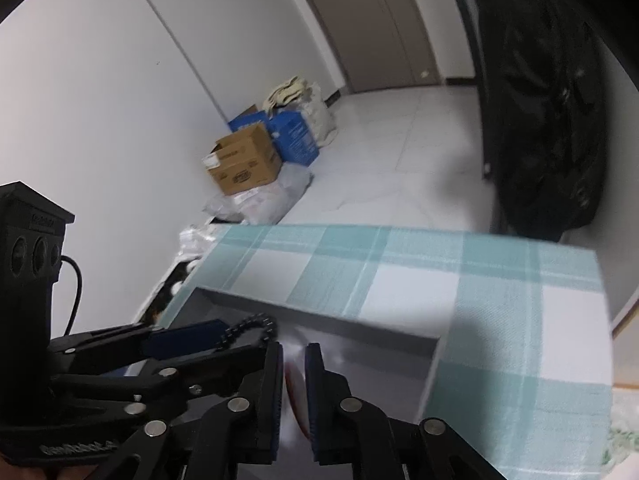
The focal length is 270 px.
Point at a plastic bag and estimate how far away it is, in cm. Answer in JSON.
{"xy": [260, 205], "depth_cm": 102.2}
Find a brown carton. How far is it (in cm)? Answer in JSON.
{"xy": [243, 161], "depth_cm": 101.0}
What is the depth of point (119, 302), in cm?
91.2
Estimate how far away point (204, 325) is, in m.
0.16
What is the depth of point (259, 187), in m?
1.08
